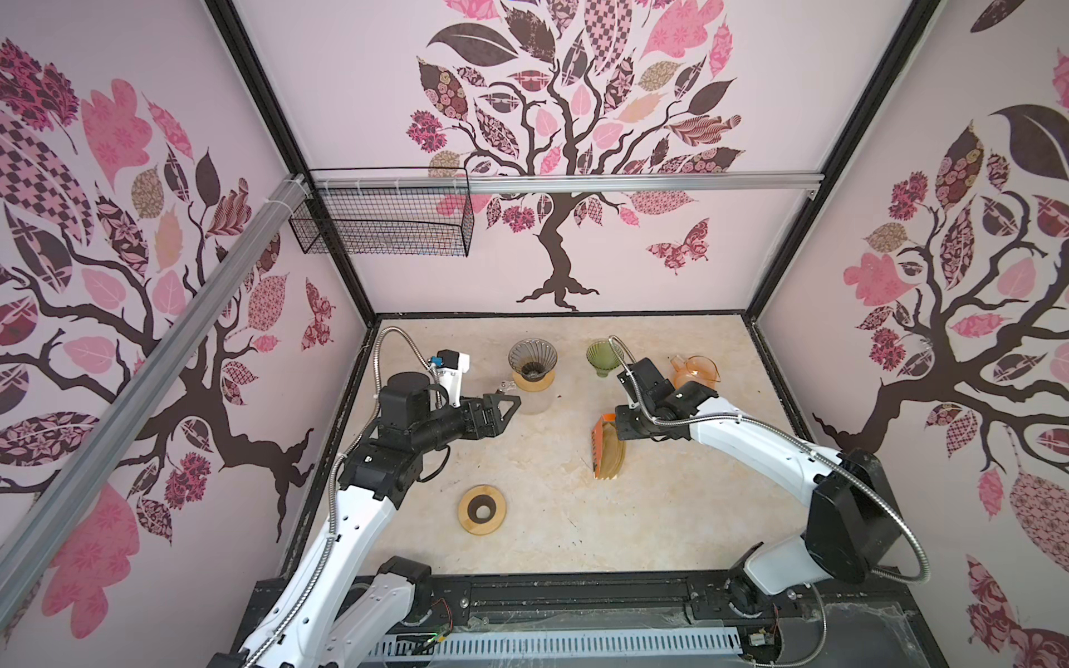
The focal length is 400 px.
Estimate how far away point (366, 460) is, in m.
0.51
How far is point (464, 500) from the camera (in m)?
0.86
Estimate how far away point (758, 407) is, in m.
1.03
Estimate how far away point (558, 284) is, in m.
1.21
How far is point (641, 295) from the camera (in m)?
1.24
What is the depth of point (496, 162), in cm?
91.8
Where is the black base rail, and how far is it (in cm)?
(514, 602), 76.2 cm
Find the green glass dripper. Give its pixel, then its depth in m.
(605, 355), 1.068 m
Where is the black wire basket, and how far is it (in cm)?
(346, 210), 95.9 cm
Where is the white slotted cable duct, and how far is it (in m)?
(717, 639), 0.722 m
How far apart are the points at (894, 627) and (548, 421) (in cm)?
75.6
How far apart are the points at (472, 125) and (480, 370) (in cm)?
58.4
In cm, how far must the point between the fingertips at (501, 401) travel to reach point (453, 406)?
10.8
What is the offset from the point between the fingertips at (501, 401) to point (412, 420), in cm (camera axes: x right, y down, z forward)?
-10.1, 0.5, -17.6
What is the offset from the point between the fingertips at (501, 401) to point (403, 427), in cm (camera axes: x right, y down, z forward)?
-11.0, 1.2, -18.9
